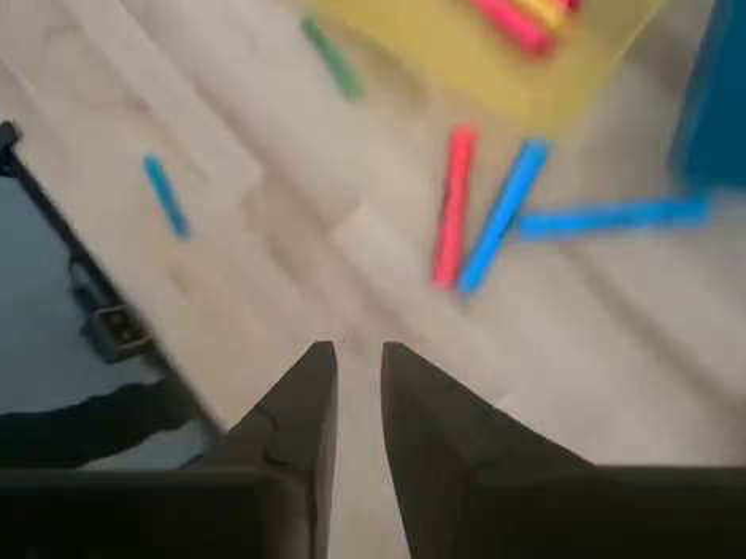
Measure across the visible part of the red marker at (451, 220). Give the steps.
Physical span: about 12.5 cm
Endpoints: (443, 285), (465, 125)
Apparent span = sqrt((465 - 443)^2 + (285 - 125)^2) = 162 px
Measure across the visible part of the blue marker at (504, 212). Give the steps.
Physical span: about 12.9 cm
Endpoints: (464, 294), (541, 139)
Apparent span = sqrt((541 - 464)^2 + (294 - 139)^2) = 173 px
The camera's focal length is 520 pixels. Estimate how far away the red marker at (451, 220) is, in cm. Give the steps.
Distance = focal length * physical span / apparent span = 520 * 12.5 / 162 = 40.1 cm
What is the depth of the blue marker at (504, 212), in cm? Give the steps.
Distance = focal length * physical span / apparent span = 520 * 12.9 / 173 = 38.8 cm
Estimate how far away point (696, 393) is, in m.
0.362
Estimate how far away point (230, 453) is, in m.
0.061
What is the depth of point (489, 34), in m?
0.390
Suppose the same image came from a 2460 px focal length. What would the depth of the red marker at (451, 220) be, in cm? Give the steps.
Distance = focal length * physical span / apparent span = 2460 * 12.5 / 162 = 189.8 cm
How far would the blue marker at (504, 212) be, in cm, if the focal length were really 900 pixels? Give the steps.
Distance = focal length * physical span / apparent span = 900 * 12.9 / 173 = 67.1 cm
